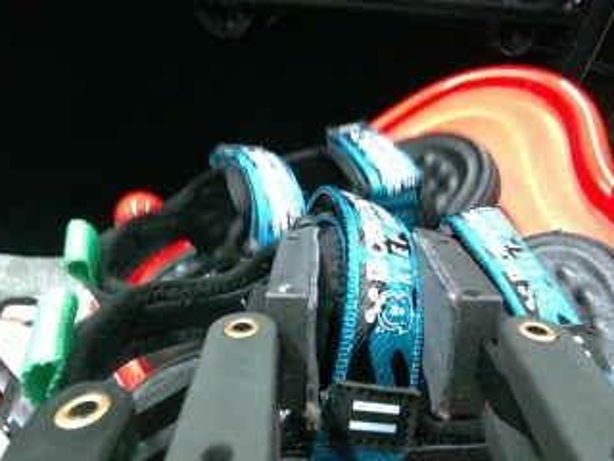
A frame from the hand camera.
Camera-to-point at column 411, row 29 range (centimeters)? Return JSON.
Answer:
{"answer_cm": 112.6}
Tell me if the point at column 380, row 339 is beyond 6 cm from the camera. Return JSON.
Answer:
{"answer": true}
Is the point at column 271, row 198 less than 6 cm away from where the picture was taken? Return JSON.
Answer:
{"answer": false}
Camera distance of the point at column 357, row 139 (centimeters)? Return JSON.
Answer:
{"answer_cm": 17.8}
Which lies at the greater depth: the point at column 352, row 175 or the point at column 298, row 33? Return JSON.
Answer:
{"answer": "point at column 298, row 33"}
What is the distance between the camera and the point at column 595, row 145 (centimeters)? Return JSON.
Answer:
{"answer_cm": 19.2}
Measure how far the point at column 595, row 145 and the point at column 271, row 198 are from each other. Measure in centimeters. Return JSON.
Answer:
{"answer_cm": 16.0}
